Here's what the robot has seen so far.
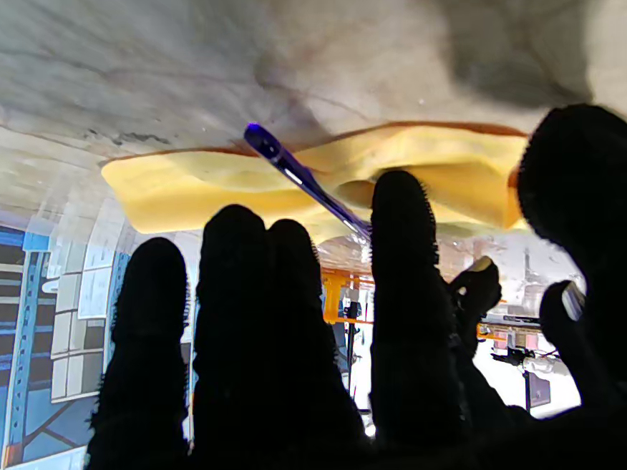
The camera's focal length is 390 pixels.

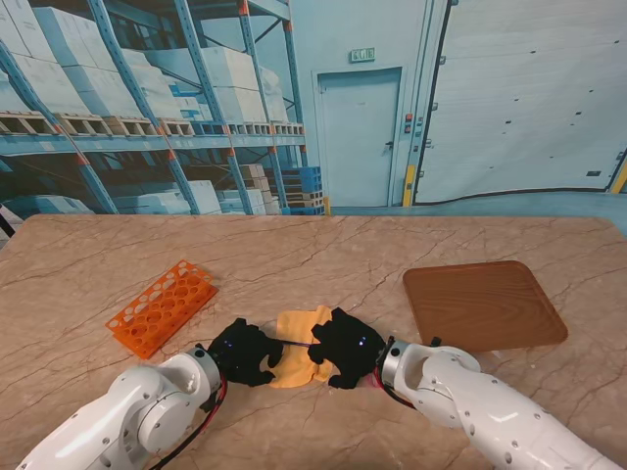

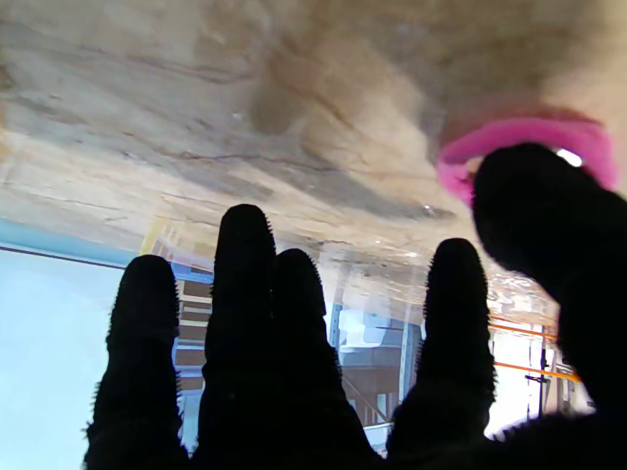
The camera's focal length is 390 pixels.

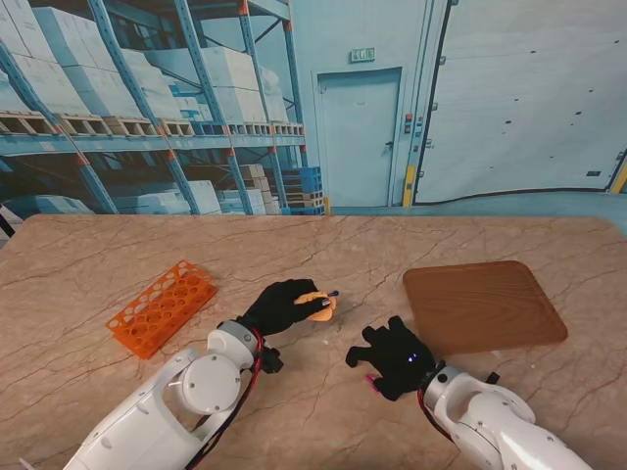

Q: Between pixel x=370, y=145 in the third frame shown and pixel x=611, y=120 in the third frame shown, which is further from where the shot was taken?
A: My answer is pixel x=370, y=145 in the third frame shown.
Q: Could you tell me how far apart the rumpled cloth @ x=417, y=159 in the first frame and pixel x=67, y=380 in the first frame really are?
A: Somewhere around 48.0 cm.
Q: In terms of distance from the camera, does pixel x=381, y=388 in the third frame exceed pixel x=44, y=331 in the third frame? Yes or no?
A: yes
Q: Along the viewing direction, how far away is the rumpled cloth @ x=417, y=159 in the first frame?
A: Roughly 11.6 cm.
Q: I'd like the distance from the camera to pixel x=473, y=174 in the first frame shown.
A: Pixel x=473, y=174 in the first frame shown sits about 12.3 cm away.
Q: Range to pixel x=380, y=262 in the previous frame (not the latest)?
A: I'd estimate 25.4 cm.
